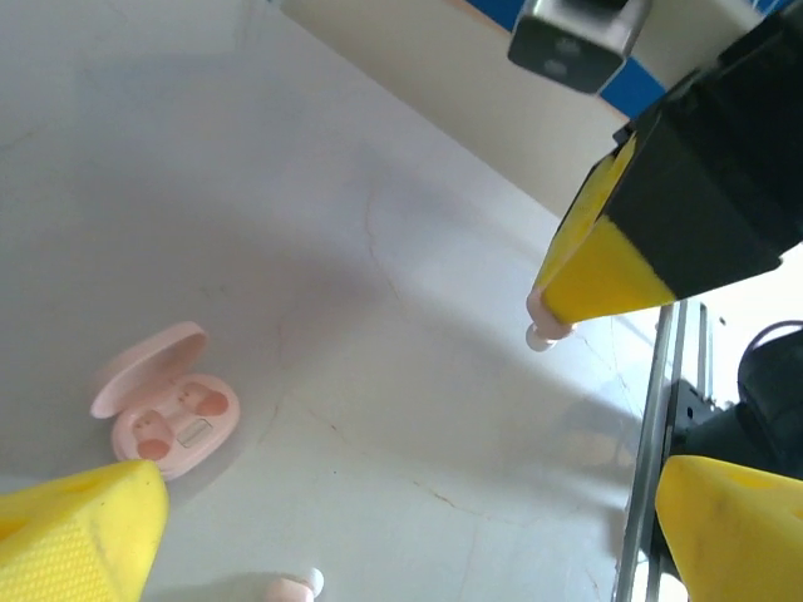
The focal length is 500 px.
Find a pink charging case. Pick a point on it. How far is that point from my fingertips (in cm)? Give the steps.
Where the fingertips would meet: pixel (410, 483), depth ≈ 9.4 cm
Pink charging case: pixel (177, 417), depth ≈ 23.1 cm
Ahead = object depth - fingertip depth = 23.1 - 9.4 = 13.7 cm
Right of the fingertips ≈ -10.7 cm
Down from the fingertips ≈ 2.0 cm
Distance = sqrt(ahead^2 + right^2 + down^2) = sqrt(13.7^2 + (-10.7)^2 + 2.0^2) = 17.5 cm
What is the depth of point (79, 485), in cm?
8.1
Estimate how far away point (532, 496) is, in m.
0.315
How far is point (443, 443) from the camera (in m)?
0.311
